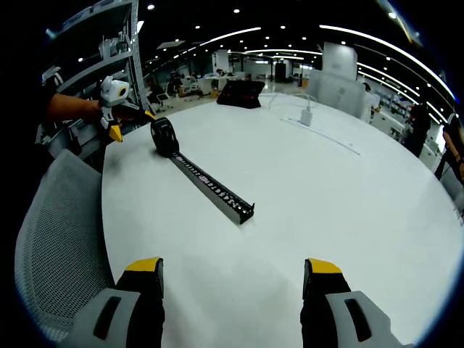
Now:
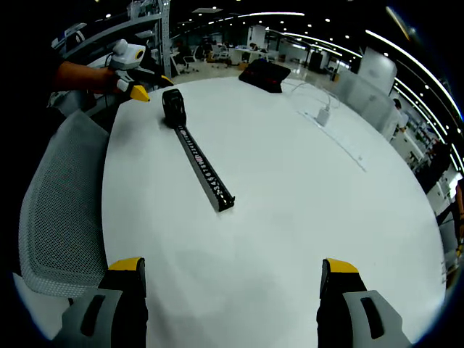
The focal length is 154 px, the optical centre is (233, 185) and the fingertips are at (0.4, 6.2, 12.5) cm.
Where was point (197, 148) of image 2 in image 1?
[198, 169]
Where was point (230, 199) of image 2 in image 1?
[249, 207]
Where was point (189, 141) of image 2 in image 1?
[188, 165]
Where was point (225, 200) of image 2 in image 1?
[244, 210]
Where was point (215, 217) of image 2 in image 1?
[237, 230]
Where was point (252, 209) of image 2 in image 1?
[273, 214]
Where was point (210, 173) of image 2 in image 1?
[220, 189]
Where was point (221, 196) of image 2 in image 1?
[238, 207]
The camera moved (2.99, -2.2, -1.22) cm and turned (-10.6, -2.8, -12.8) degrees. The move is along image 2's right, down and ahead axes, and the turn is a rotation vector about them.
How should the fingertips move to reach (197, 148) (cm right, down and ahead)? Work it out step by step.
In image 1: (198, 169)
Lens distortion: too large to triangulate
Depth: about 27.5 cm
Right of the camera: about -6.7 cm
Down from the camera: about -6.9 cm
Offset = (right, down, depth) - fingertips = (-6.7, -6.9, 27.5) - (0.4, 6.2, 12.5) = (-7.1, -13.1, 15.0) cm
Is that point where the fingertips would close? no
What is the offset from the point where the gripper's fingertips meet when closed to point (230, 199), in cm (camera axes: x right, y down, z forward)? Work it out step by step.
In image 1: (249, 207)
Lens distortion: small
With the camera's turn undone = (249, 207) rotated by (10.6, 2.8, 12.8) degrees = (254, 182)
Shift in x = 254 - 230 = 24 px
Pixels from centre = 254 - 233 = 21 px
Depth = (focal length * move right - pixels from centre * move ahead) / shift = (154 * 2.99 - 21 * (-1.22)) / 24 = (460.46 - (-25.62)) / 24 = 486.08 / 24 = 20.3 cm
Right of the camera = (x - centre x) * depth / focal length = (230 - 233) * 20.3 / 154 = -0.4 cm
Down from the camera = (y - centre y) * depth / focal length = (199 - 185) * 20.3 / 154 = 1.8 cm
Offset = (right, down, depth) - fingertips = (-0.4, 1.8, 20.3) - (0.4, 6.2, 12.5) = (-0.8, -4.4, 7.8) cm
Is that point where the fingertips would close? no
